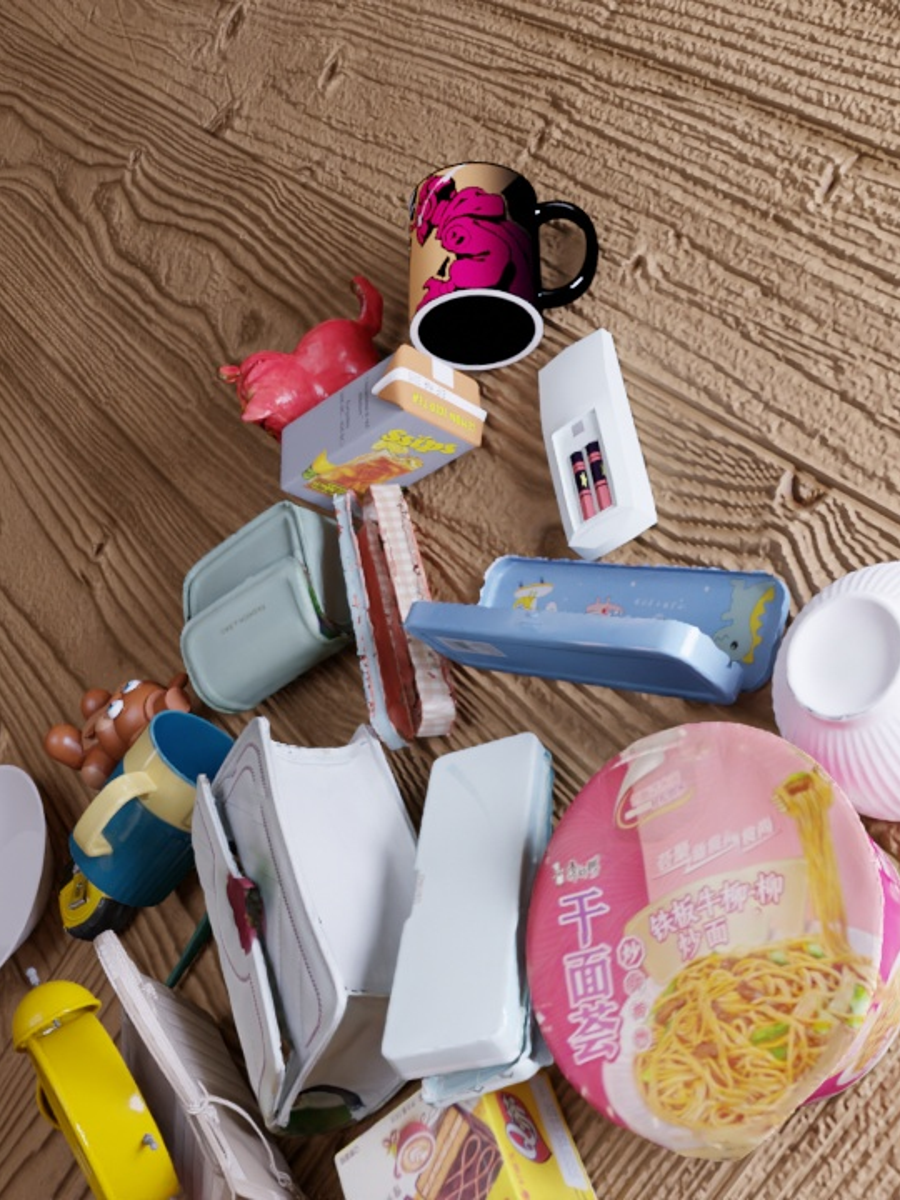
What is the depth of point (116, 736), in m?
1.03
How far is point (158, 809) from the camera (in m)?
0.95
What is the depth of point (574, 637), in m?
0.77
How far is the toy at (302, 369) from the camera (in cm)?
103.4
